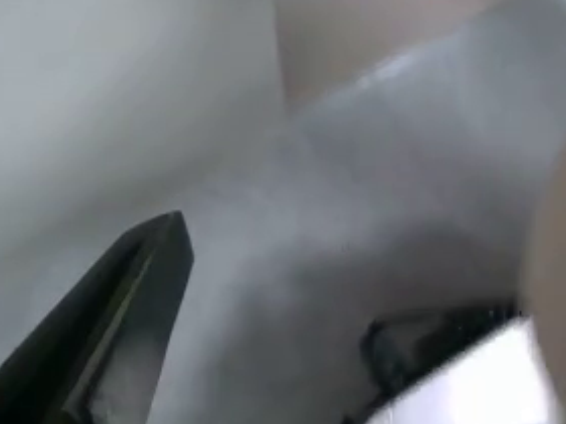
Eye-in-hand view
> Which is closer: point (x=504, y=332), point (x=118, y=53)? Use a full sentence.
Between point (x=504, y=332) and point (x=118, y=53), the one closer to the camera is point (x=118, y=53).
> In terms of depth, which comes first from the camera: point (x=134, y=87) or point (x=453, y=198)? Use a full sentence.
Of point (x=134, y=87) and point (x=453, y=198), the one in front from the camera's view is point (x=134, y=87).
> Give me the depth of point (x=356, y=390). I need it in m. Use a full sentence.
The camera sees point (x=356, y=390) at a depth of 0.668 metres.
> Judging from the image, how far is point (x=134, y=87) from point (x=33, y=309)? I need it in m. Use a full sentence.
Taking depth into account, point (x=134, y=87) and point (x=33, y=309) are 0.395 metres apart.
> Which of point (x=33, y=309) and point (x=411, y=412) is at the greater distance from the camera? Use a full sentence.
Ranking point (x=33, y=309) and point (x=411, y=412) by depth, the farther comes out as point (x=33, y=309).
